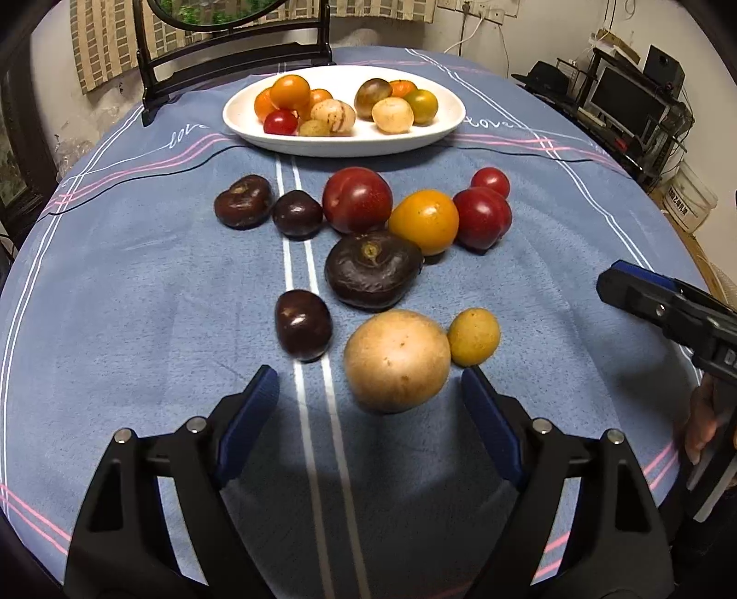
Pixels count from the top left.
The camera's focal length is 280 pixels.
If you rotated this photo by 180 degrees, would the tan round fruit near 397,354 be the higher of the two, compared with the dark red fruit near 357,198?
yes
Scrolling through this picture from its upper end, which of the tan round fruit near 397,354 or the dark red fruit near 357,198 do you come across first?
the dark red fruit
